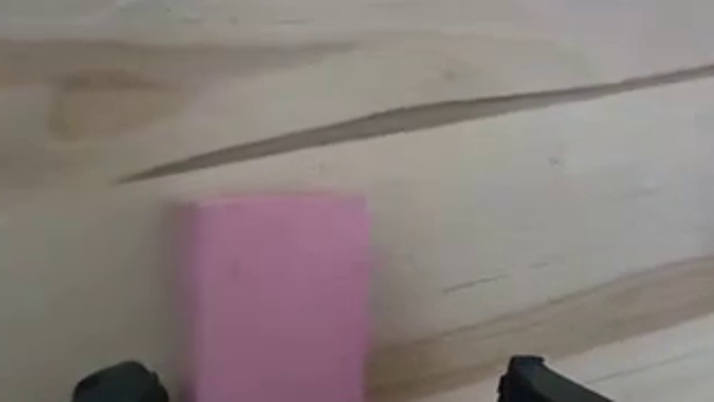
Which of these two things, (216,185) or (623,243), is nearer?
(216,185)

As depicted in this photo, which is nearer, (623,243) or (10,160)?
(10,160)

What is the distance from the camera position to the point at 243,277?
91 mm

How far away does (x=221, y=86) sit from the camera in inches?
3.69

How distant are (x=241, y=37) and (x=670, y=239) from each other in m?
0.074

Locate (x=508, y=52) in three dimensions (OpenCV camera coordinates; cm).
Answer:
(2.1, -2.1, 10.9)

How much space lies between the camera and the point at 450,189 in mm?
106

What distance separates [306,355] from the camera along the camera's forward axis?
9.5 cm

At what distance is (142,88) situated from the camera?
0.090 metres

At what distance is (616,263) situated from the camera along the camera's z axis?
118 mm

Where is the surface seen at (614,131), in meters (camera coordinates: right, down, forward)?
(0.038, -0.010, 0.116)

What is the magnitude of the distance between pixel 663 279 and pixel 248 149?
70 millimetres

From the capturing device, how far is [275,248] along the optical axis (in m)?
0.093

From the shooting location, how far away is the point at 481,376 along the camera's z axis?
11.0 cm

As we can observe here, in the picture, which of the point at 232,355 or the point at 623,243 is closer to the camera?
the point at 232,355

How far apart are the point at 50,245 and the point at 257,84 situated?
1.32 inches

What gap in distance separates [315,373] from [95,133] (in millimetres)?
42

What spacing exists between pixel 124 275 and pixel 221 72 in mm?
29

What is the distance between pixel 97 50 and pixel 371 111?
0.037m

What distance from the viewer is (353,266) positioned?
3.82 inches

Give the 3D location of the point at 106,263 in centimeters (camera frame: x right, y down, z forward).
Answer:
(-3.2, 0.8, 8.9)
